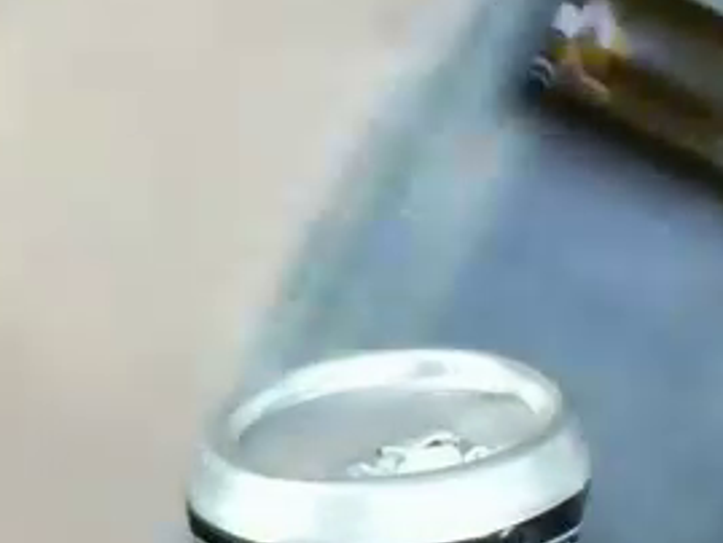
The distance from the camera to the spot at (573, 151) comes out to thirty-two centimetres.
The spot at (178, 361) lies at roughly thirty-five centimetres from the camera.
Measured from the camera, the spot at (407, 194) is thirty-two centimetres away.
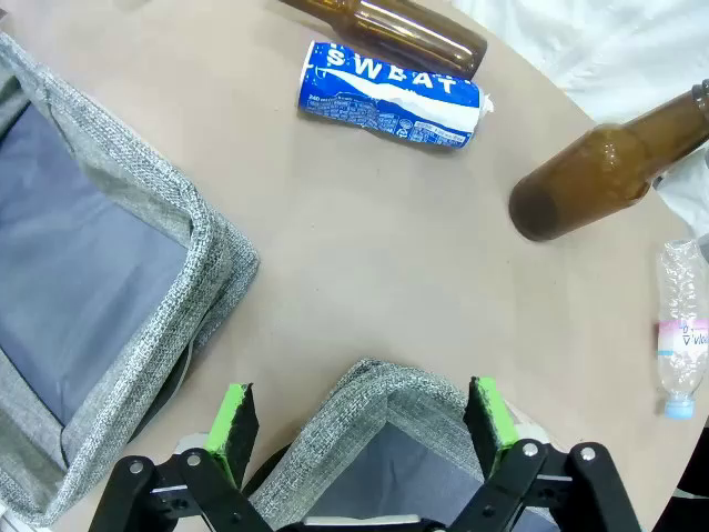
The distance from the camera to the spot at (595, 194) comes out to twenty-one centimetres.
The spot at (397, 413) lies at roughly twenty-five centimetres from the camera.
Measured from the camera, the spot at (97, 189) is twenty-five centimetres away.
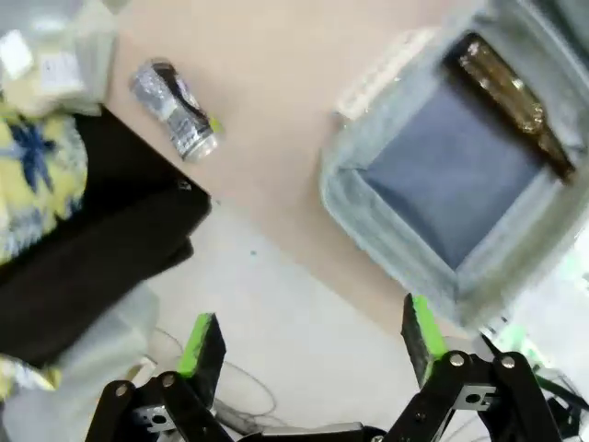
The distance from the camera to the spot at (345, 342) comes out to one hundred forty-one centimetres.
The spot at (508, 57) lies at roughly twenty-eight centimetres from the camera.
Measured from the camera, the spot at (569, 296) is forty-five centimetres away.
